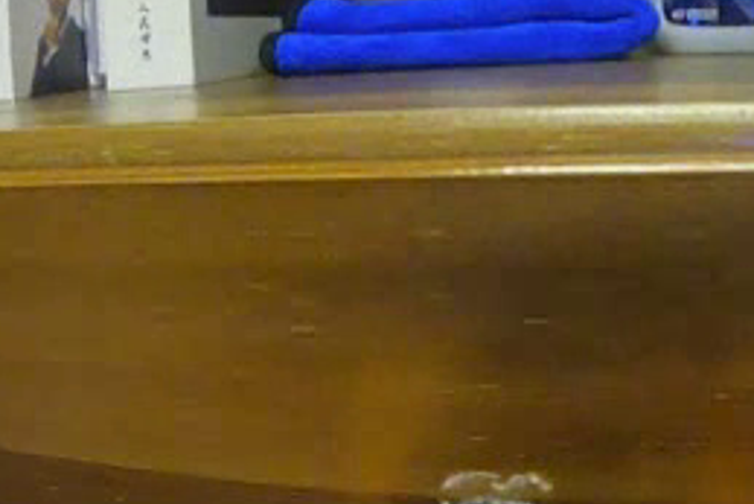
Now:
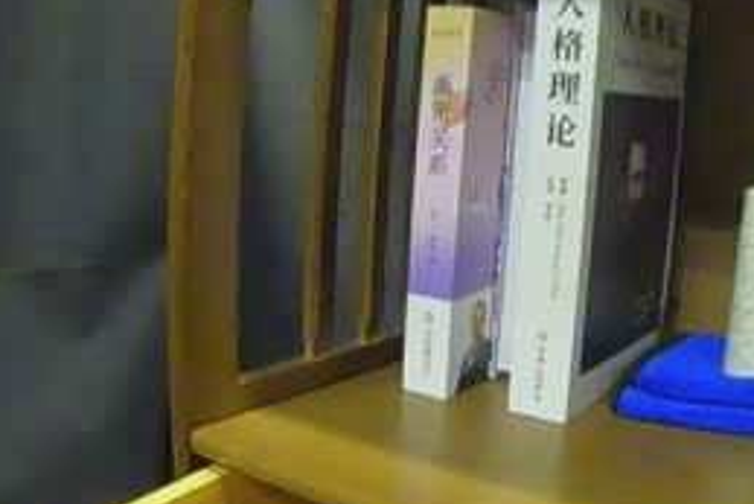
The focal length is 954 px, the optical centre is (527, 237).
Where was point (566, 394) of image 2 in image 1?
[190, 42]
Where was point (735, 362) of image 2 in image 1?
out of view
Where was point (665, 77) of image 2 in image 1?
out of view
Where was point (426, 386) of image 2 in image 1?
out of view
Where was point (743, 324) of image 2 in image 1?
out of view
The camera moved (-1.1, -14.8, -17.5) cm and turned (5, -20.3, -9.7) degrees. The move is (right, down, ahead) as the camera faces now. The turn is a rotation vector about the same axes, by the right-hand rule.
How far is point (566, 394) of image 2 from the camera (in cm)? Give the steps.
In image 1: (190, 42)
Lens distortion: too large to triangulate
Estimated depth: about 49.1 cm
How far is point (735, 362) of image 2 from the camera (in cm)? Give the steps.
In image 1: out of view, so can't triangulate
Estimated depth: about 54.1 cm
